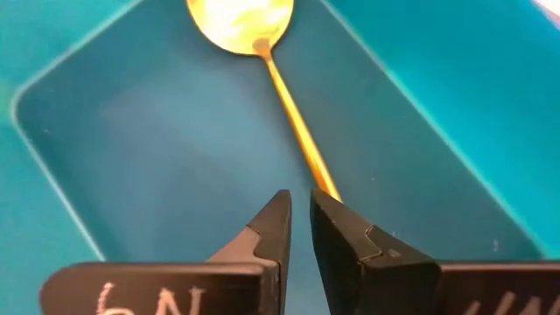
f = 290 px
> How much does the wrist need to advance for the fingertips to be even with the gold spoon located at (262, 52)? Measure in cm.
5.9 cm
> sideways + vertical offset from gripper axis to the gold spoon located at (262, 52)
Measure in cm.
Left 1.9 cm, then up 5.3 cm
